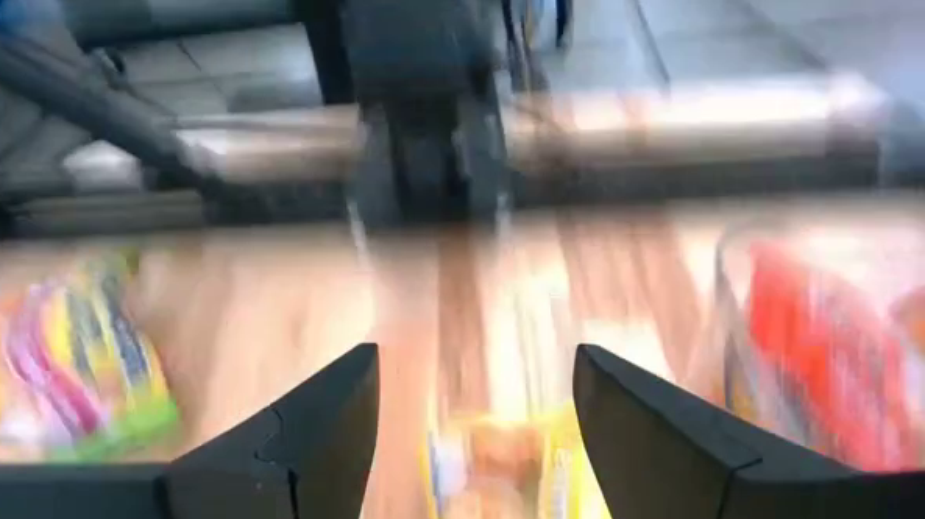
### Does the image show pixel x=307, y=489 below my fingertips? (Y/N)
Y.

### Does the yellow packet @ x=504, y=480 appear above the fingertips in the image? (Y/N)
N.

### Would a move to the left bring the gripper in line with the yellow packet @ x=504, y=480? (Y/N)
N

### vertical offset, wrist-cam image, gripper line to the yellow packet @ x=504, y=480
Aligning the fingers with the yellow packet @ x=504, y=480, as seen in the wrist camera, takes a vertical move of 98mm down.

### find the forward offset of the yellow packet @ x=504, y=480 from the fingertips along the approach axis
Along where the gripper points, the separation between its tips and the yellow packet @ x=504, y=480 is 74mm.

